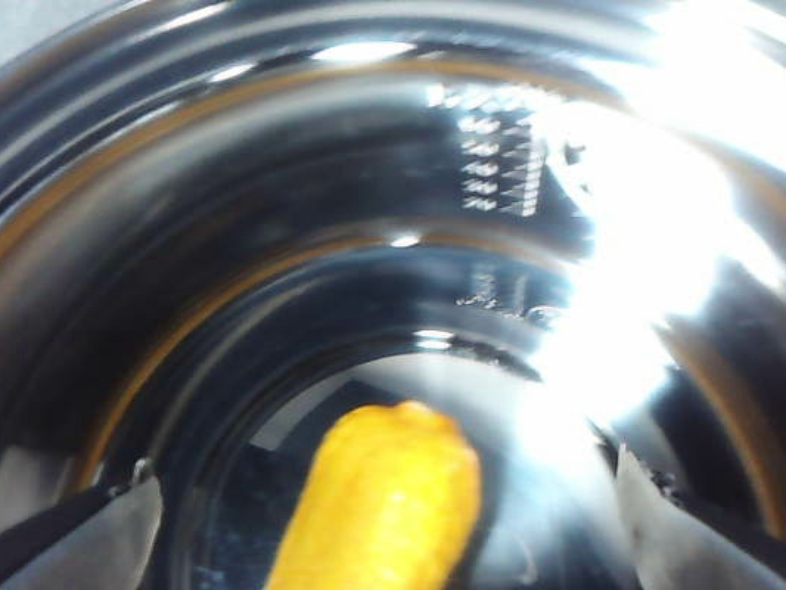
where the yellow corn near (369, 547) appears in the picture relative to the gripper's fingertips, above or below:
below
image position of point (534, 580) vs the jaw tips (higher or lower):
lower
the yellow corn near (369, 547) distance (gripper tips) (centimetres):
1.9
